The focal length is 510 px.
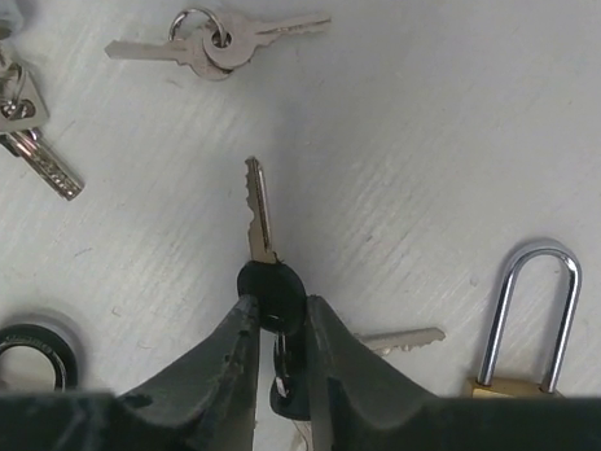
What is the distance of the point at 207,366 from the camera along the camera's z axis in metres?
0.089

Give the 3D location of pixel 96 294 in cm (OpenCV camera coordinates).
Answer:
(-6.3, 2.1, 15.3)

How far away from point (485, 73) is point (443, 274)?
0.060 metres

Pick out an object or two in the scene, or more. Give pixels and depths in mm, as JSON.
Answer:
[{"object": "brass padlock", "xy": [538, 310], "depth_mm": 161}, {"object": "key", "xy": [268, 283], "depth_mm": 147}]

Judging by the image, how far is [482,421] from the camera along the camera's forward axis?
3.3cm

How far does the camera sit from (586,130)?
0.487 ft

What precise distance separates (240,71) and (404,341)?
0.315 feet

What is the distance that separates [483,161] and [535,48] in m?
0.033

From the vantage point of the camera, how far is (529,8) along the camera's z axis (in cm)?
14.0

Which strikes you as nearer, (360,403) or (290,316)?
(360,403)

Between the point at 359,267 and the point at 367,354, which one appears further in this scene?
the point at 359,267

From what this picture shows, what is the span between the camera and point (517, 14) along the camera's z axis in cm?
14.0

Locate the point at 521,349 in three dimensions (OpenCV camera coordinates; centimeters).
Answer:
(7.2, 4.0, 16.4)

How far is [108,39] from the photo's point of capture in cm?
13.6

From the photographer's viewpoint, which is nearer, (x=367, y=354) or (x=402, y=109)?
(x=367, y=354)

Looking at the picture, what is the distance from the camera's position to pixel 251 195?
0.481 ft

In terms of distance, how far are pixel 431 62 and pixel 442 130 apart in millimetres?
19

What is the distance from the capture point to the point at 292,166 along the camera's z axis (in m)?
0.147
